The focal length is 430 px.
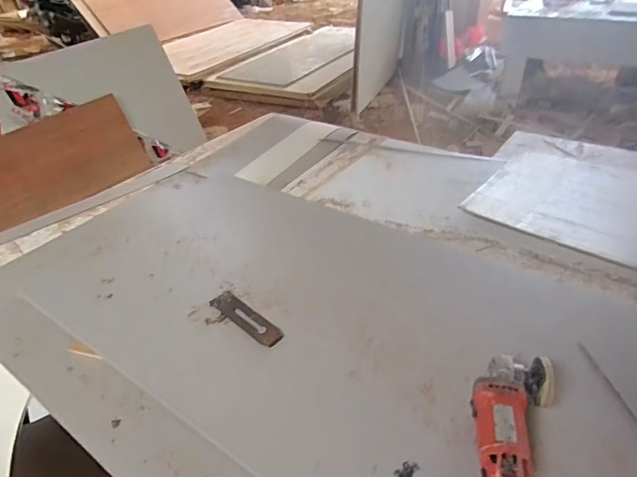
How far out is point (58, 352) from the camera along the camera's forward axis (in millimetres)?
786

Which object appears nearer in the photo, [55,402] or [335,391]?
[335,391]

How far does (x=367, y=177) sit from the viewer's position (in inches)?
52.19

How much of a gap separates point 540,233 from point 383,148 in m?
0.643

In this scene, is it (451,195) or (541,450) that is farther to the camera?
(451,195)

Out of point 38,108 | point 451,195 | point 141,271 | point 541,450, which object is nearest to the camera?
point 541,450

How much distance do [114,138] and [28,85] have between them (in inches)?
18.89

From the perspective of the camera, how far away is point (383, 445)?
58.6 cm

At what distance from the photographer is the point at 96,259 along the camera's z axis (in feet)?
3.059

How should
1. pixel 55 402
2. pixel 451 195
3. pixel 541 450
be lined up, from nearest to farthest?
1. pixel 541 450
2. pixel 55 402
3. pixel 451 195

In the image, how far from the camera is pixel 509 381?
1.928 feet

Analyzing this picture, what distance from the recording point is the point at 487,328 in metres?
0.741

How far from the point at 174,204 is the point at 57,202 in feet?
5.772

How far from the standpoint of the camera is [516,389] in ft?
1.895

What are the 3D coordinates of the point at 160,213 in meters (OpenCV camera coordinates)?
(-0.396, -0.063, 1.072)

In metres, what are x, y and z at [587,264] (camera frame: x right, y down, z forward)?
(0.604, 0.058, 0.955)

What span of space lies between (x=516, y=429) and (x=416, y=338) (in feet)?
0.754

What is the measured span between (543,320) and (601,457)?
9.59 inches

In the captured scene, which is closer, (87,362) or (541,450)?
(541,450)

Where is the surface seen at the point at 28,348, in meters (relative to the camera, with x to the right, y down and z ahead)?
(-0.543, 0.207, 0.804)

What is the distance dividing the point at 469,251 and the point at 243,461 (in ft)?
2.192

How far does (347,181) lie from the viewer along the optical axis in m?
1.309

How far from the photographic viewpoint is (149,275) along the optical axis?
907 millimetres
